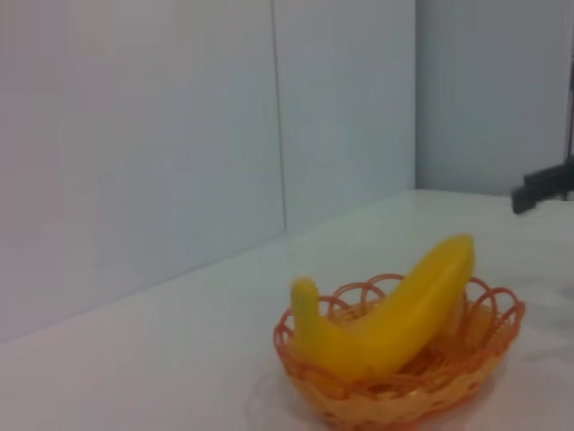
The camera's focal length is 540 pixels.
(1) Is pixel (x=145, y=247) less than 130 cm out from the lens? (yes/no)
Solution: Yes
